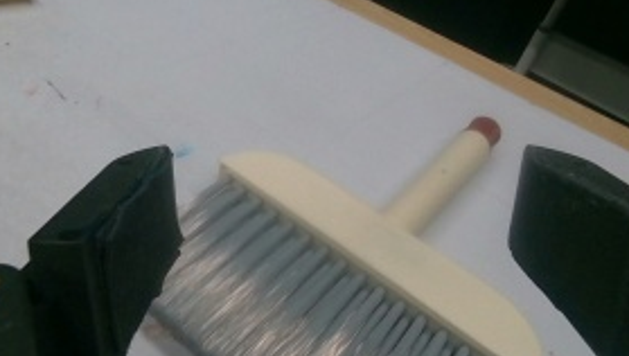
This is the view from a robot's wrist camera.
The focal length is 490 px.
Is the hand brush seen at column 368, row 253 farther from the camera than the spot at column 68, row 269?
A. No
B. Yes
B. Yes
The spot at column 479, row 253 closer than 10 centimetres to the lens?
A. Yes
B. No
B. No
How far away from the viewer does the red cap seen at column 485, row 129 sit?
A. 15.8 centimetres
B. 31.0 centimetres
B. 31.0 centimetres
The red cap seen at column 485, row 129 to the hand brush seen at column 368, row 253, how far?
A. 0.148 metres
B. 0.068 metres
A. 0.148 metres
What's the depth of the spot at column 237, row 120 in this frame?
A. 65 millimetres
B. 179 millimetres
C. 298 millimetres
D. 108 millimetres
C. 298 millimetres
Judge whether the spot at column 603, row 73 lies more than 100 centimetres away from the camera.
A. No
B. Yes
B. Yes
